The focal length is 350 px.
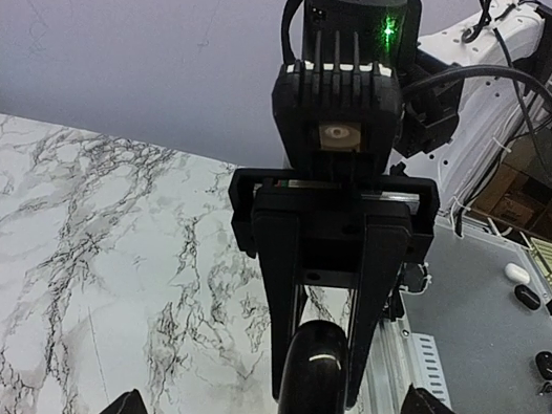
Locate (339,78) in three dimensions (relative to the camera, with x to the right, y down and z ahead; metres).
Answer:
(0.016, -0.034, 0.087)

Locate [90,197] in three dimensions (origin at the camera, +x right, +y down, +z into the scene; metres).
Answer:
(-0.247, -0.015, 0.430)

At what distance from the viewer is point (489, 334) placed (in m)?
0.46

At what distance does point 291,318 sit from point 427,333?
0.37m

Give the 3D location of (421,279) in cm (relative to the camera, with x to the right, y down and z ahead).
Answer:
(22.6, 11.0, 51.1)

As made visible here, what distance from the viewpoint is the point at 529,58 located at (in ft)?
0.99

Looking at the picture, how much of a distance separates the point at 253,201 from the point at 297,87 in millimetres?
79

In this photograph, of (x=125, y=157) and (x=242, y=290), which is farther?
(x=125, y=157)

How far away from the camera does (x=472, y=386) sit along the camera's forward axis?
0.37 meters

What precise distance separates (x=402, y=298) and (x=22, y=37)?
0.78 m

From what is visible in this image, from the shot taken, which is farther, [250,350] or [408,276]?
[408,276]

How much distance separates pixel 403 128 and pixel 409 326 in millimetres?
298

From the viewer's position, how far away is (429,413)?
72mm

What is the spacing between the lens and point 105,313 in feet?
1.03

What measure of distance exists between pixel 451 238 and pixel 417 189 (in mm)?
562

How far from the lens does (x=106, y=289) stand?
335 mm

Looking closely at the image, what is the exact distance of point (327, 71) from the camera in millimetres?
89

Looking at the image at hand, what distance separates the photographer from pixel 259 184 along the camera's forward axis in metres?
0.17

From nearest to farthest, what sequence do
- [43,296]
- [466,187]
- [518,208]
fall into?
[43,296] < [466,187] < [518,208]

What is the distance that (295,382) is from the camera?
107mm

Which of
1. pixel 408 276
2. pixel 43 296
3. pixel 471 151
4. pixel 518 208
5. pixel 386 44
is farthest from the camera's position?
pixel 518 208

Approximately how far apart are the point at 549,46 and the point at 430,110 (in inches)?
9.04

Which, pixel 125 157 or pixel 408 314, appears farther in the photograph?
pixel 125 157
